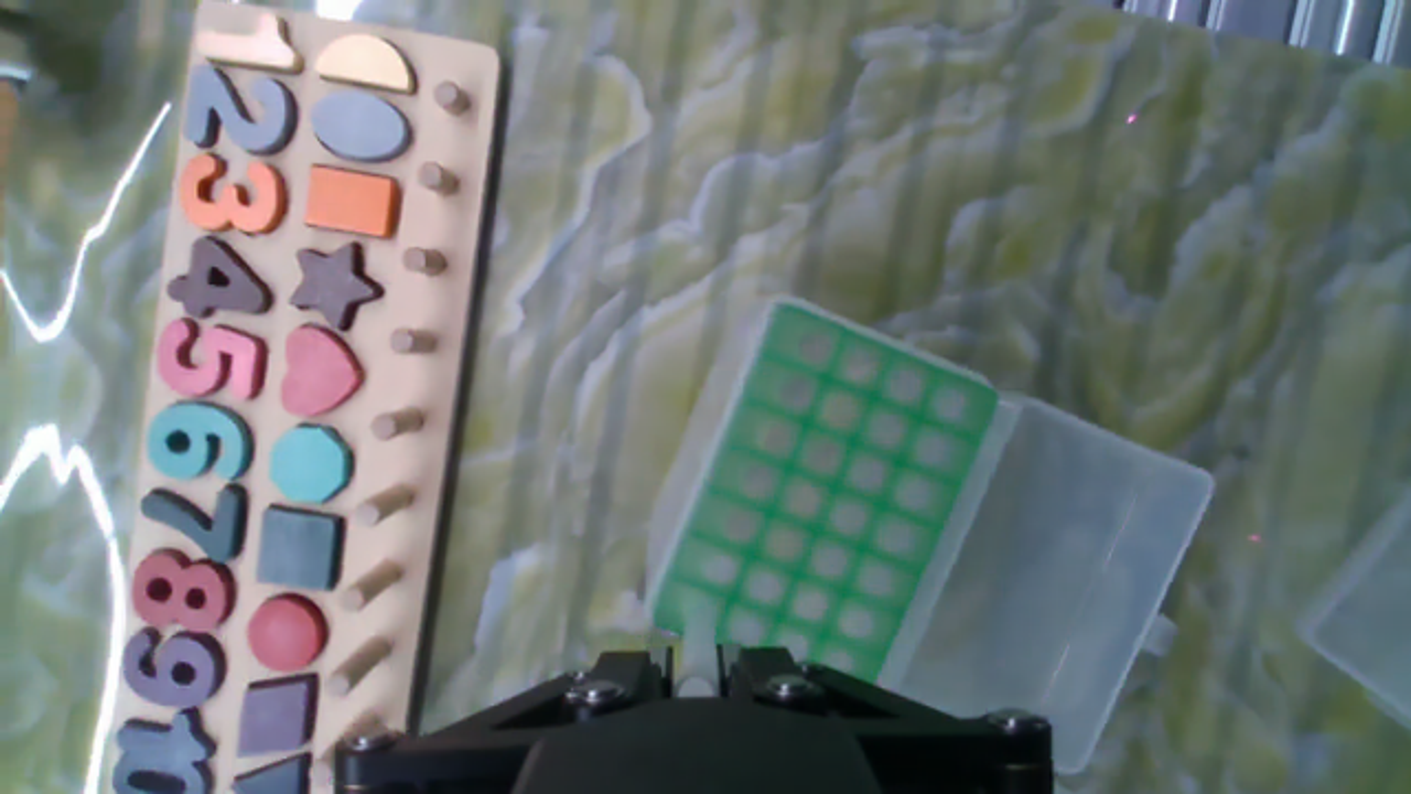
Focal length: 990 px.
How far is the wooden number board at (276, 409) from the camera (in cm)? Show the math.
Actual size ≈ 14.5 cm
Edges: (149, 395), (451, 430)
Size in pixels = √((451 − 149)² + (430 − 395)²) = 304 px
Depth = focal length × actual size / size in pixels = 990 × 14.5 / 304 = 47.2 cm
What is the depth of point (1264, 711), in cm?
48.6
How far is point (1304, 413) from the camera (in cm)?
47.4
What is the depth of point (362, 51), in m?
0.460
